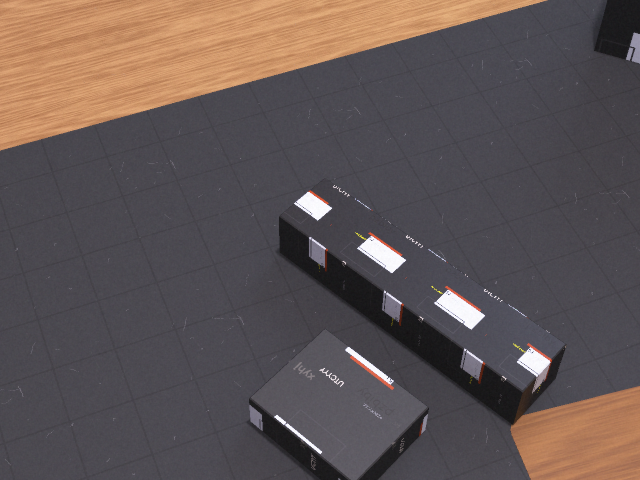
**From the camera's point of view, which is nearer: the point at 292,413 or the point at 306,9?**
point at 292,413

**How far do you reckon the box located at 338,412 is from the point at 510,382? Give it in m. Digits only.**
0.106

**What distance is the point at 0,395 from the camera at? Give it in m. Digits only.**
0.752

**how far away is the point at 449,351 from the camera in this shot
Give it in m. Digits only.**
0.741

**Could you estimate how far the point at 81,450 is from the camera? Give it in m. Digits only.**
0.729

